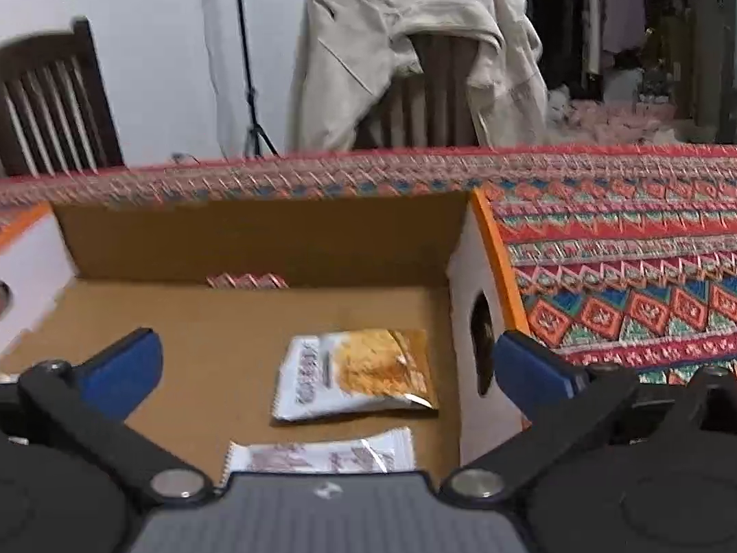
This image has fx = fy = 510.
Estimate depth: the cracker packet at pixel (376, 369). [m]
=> around 0.25 metres
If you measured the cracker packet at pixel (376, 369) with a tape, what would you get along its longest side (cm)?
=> around 8 centimetres
